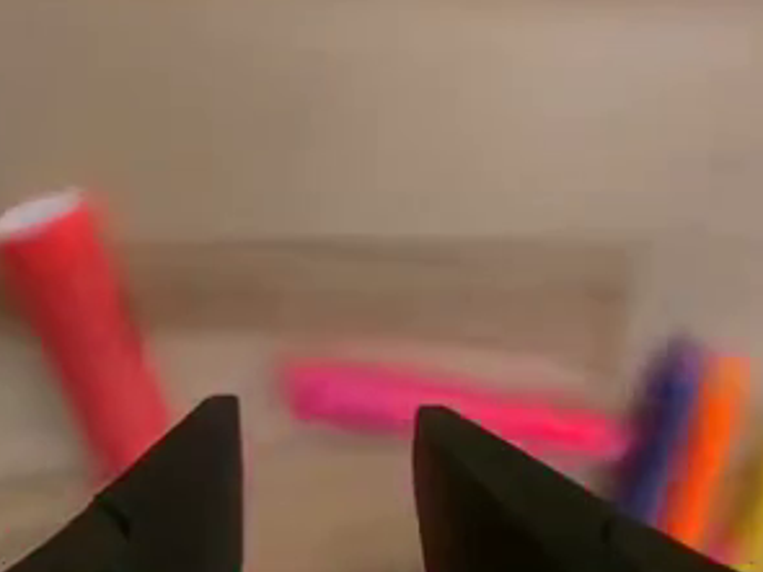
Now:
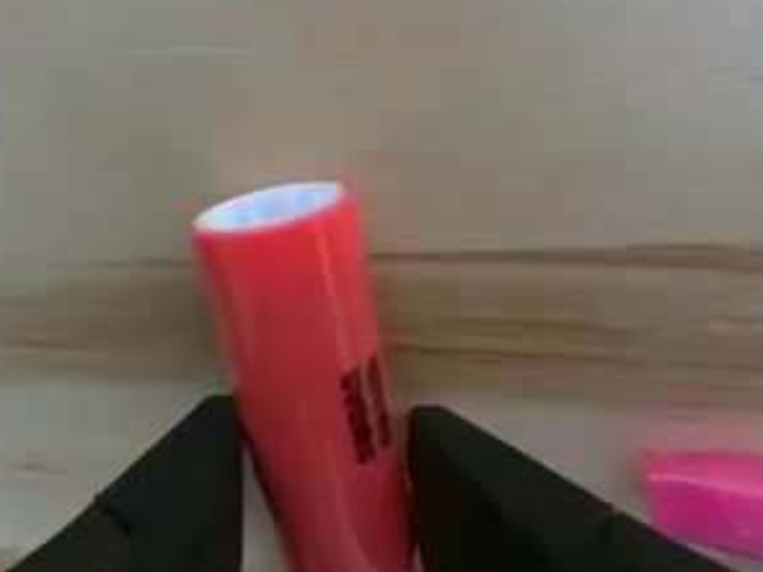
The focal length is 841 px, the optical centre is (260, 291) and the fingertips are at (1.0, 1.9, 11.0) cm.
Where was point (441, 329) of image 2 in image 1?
[155, 290]
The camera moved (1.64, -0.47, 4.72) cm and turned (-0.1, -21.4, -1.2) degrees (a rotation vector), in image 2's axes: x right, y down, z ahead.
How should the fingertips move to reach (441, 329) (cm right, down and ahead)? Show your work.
Same point in image 1: (155, 290)
Lens distortion: small
With the camera's turn undone = (155, 290) rotated by (0.1, 21.4, 1.2) degrees = (474, 290)
Shift in y = 290 - 329 = -39 px
Pixels from centre = 290 - 291 = -1 px
Depth = (focal length × move down - pixels from centre × move ahead) / shift = (841 × (-0.47) - (-1) × 4.72) / (-39) = (-395.27 - (-4.72)) / (-39) = -390.55 / (-39) = 10.0 cm
Right of the camera = (x - centre x) × depth / focal length = (441 - 260) × 10.0 / 841 = 2.2 cm
Down from the camera = (y - centre y) × depth / focal length = (329 - 291) × 10.0 / 841 = 0.5 cm
Offset = (right, down, depth) - fingertips = (2.2, 0.5, 10.0) - (1.0, 1.9, 11.0) = (1.2, -1.4, -1.0) cm
Between the fingers? maybe
